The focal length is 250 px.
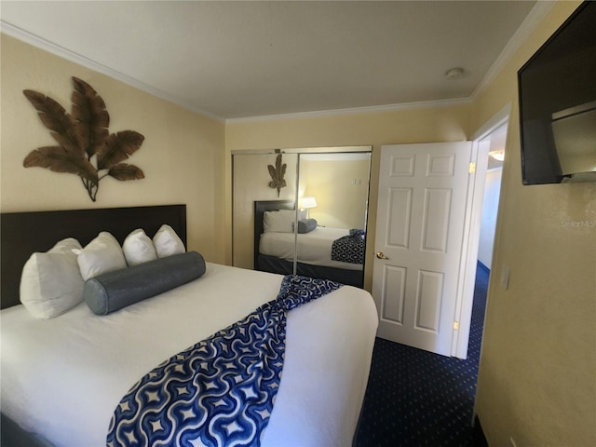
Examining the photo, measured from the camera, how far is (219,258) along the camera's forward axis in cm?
339

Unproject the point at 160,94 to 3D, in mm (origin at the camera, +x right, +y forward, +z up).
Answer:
(-1292, 2393, 1213)

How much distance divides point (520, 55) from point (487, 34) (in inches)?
8.4

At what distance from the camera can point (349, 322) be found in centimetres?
152

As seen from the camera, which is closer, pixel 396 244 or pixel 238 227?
pixel 396 244

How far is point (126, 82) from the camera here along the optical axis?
211 cm

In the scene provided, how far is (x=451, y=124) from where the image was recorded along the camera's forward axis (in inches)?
95.0

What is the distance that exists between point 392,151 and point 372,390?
2.09m

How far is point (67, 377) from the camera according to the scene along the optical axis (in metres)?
1.03

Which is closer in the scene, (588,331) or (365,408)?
(588,331)

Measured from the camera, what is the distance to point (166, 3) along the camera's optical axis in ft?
4.17

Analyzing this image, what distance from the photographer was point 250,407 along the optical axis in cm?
88

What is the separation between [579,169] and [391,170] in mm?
1774

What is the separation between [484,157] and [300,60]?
1762 mm

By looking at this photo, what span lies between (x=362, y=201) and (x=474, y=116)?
4.05ft

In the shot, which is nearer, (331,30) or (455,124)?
(331,30)

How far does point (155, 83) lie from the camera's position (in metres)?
2.21

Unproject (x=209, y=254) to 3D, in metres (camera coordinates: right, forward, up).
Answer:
(-1.11, 3.21, -0.39)

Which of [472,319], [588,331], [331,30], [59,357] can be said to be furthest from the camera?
[472,319]

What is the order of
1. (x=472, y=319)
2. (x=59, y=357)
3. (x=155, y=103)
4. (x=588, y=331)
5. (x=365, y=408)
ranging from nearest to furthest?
1. (x=588, y=331)
2. (x=59, y=357)
3. (x=365, y=408)
4. (x=155, y=103)
5. (x=472, y=319)

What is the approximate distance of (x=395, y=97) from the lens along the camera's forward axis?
7.77ft

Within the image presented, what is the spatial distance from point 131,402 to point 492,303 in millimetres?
1978

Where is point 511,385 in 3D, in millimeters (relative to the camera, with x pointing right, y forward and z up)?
(1073, 1277, -811)
